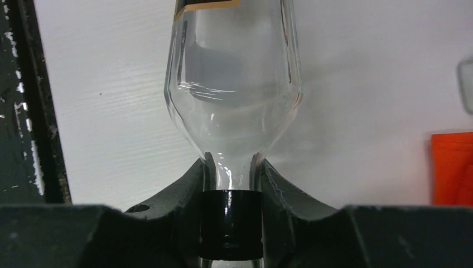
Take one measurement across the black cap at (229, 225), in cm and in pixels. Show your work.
Real span ≈ 2.6 cm
Endpoints: (201, 225), (261, 225)
Apparent span = 261 − 201 = 60 px
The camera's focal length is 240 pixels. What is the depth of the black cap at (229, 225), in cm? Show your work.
Distance = focal length × real span ÷ apparent span = 240 × 2.6 ÷ 60 = 10.4 cm
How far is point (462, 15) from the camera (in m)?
0.22
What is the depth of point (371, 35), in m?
0.22
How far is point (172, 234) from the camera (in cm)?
6.3
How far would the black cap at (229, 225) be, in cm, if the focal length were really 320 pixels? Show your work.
Distance = focal length × real span ÷ apparent span = 320 × 2.6 ÷ 60 = 13.9 cm
